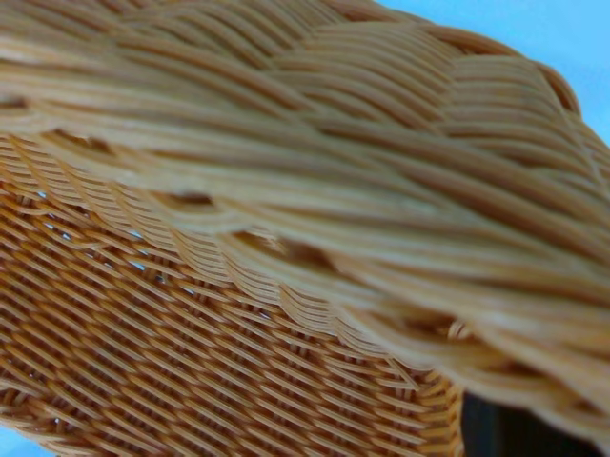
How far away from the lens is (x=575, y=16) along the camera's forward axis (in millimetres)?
285

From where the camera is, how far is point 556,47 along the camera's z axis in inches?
11.80

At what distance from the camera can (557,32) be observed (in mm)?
296

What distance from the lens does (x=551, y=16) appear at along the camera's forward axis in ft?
0.971

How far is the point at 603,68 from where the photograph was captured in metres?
0.282

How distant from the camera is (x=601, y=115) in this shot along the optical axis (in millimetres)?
292

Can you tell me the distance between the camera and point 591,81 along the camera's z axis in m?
0.290

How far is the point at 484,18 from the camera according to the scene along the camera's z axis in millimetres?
332

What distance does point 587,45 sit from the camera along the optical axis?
28.5 centimetres

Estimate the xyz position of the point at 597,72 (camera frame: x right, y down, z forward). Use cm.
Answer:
(14.5, -7.9, 28.6)
